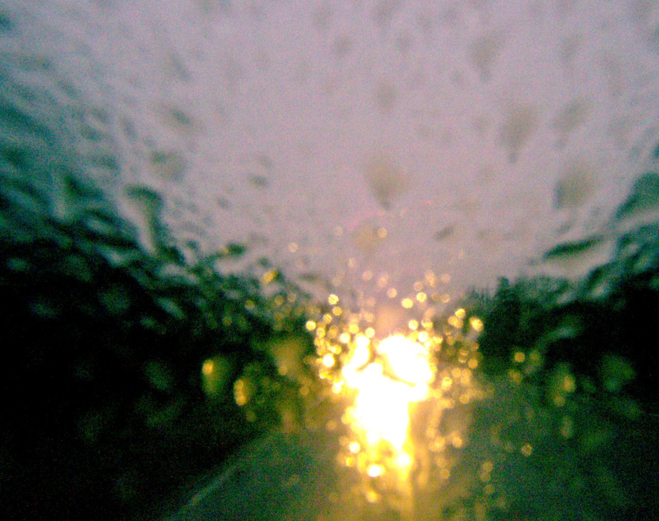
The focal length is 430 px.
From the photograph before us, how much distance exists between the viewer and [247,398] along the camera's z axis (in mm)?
16436

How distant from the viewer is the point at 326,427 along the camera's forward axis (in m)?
9.10

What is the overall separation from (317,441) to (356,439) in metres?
0.72

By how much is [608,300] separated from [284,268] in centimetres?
3356

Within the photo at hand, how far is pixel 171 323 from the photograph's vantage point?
1800 centimetres

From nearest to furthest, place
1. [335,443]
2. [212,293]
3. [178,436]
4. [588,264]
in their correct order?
[335,443] < [178,436] < [588,264] < [212,293]

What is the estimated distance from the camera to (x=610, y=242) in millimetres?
18974

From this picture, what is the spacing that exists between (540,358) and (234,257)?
2042 inches

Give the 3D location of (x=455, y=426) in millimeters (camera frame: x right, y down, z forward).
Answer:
(2621, 3444, 8432)

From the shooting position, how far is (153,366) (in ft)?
53.3

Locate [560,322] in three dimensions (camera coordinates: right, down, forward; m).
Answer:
(14.67, 3.76, 25.86)

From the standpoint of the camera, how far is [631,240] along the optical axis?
18693 millimetres

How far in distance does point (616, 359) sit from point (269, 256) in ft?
113

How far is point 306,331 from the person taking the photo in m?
53.0

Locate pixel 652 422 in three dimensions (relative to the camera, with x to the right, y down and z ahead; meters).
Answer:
(6.70, 3.27, 7.82)

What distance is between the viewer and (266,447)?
7.53 metres

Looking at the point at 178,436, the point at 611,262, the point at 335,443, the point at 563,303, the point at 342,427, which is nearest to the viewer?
the point at 335,443

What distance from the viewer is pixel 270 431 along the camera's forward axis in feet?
29.9

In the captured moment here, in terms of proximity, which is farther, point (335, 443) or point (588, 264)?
point (588, 264)

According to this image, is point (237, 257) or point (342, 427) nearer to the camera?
point (342, 427)

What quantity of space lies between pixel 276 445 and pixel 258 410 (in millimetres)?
5081

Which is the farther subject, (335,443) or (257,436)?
(257,436)

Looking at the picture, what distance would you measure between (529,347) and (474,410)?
2049 centimetres
